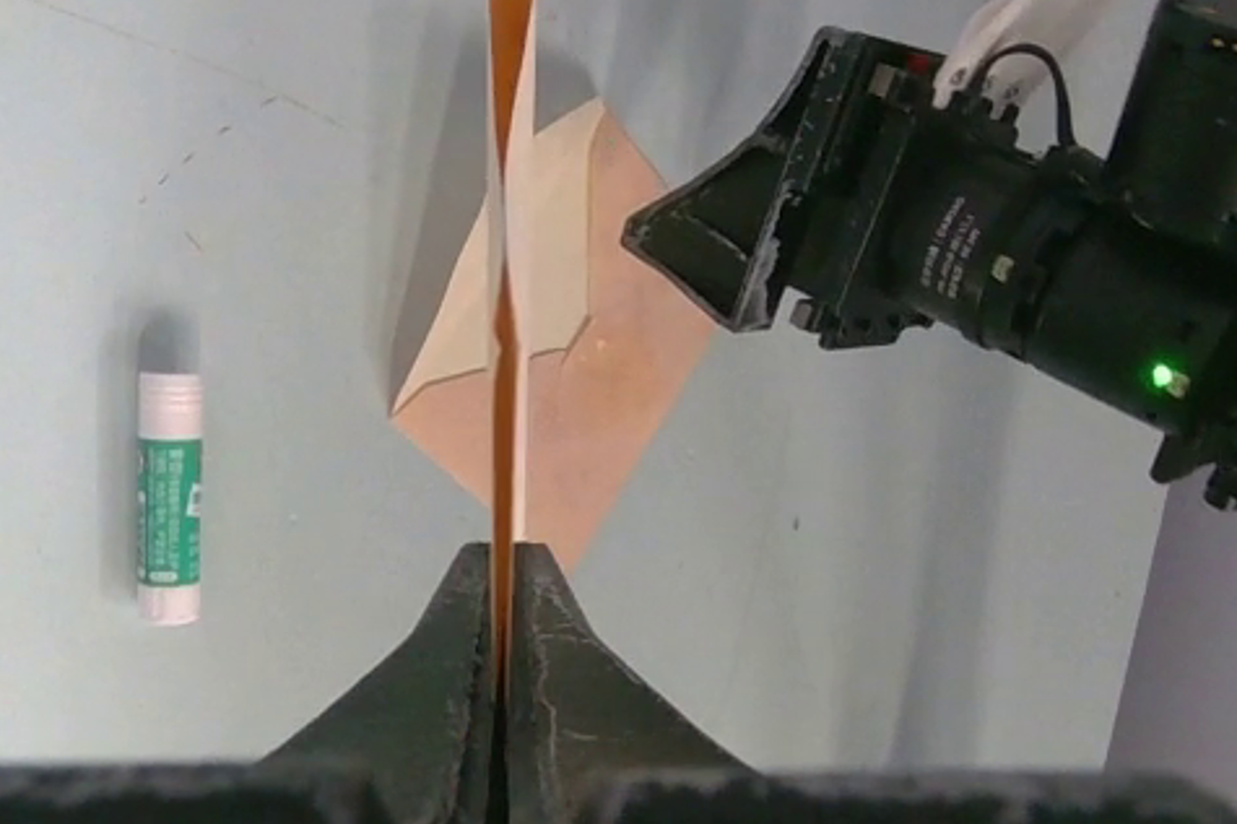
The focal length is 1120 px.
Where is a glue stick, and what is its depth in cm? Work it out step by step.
Position in the image: (170, 422)
Opposite edges: (170, 375), (170, 625)
Apparent size = 625 - 375 = 250 px
Actual size ~ 8.0 cm
Depth = focal length * actual size / apparent size = 1120 * 8.0 / 250 = 35.8 cm
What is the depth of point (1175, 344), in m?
0.299
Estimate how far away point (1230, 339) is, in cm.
29.0
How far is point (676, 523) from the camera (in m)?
0.519
